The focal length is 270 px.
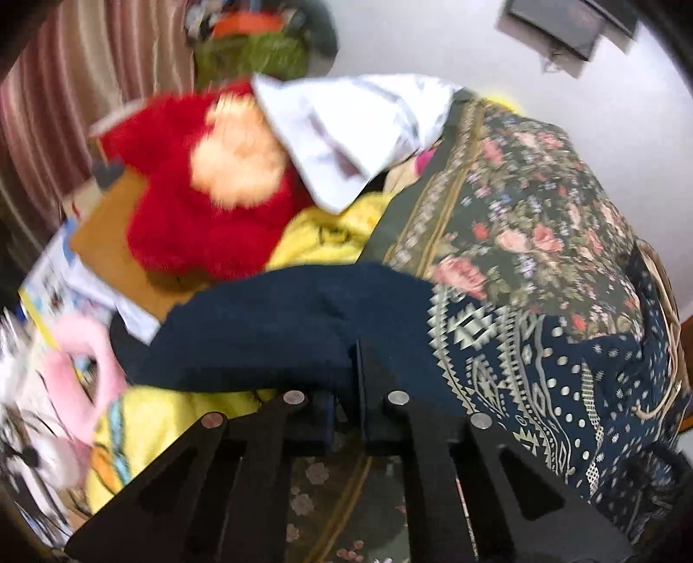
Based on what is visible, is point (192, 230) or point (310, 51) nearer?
point (192, 230)

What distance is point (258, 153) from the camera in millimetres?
230

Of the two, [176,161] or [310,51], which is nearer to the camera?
[176,161]

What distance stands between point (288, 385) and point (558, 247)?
0.39 meters

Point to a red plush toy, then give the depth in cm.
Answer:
(199,204), 20.6 cm

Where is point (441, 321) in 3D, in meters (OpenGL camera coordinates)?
(0.068, -0.030, -0.181)

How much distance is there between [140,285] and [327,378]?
27.1 centimetres

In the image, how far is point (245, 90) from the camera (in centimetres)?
23.3

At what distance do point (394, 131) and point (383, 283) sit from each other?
0.24m

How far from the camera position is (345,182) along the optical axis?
26.0 centimetres

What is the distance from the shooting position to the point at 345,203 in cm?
24.4

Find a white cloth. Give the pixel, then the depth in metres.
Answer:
[346,130], 0.282 metres

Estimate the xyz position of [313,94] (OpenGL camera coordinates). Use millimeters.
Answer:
(-44, 245, -288)

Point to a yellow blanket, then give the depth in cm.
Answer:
[320, 233], 25.9 cm

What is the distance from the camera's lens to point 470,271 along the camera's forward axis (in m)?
0.21

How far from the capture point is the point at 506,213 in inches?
11.19

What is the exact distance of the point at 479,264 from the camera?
0.695 feet

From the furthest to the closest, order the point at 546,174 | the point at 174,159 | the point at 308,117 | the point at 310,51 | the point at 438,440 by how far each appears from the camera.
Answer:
the point at 310,51 > the point at 546,174 > the point at 308,117 > the point at 174,159 > the point at 438,440

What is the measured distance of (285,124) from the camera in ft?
0.79

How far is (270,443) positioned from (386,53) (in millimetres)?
1422
